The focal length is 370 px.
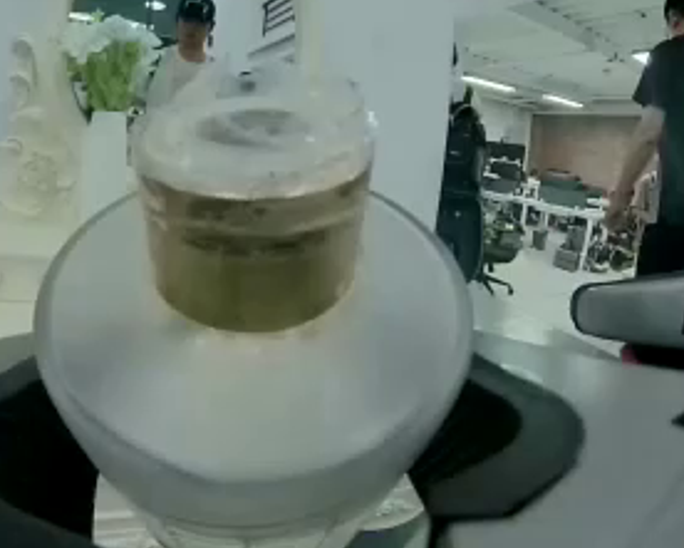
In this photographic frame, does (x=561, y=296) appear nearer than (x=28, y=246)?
No

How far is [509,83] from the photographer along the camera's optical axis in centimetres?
422.3

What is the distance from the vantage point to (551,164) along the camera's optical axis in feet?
17.01

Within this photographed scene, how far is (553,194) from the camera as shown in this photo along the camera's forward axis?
493.9 centimetres

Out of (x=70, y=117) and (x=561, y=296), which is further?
(x=561, y=296)

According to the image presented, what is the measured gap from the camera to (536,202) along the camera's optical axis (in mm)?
4903

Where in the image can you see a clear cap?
[254,229]

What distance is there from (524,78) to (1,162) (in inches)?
208.78

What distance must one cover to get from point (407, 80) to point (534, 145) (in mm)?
5414

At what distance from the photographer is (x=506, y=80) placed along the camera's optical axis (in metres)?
4.20

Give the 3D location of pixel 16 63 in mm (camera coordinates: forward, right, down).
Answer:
(384, -520, -306)

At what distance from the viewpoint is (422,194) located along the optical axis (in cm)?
94.7

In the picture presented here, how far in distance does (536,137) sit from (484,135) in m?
4.08

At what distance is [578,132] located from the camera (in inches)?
191.94

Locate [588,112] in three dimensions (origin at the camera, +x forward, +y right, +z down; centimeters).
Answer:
(475.1, 360.1, -196.2)

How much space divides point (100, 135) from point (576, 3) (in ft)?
13.34

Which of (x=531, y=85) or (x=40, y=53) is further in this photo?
(x=531, y=85)

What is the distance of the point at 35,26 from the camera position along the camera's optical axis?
36.8 centimetres
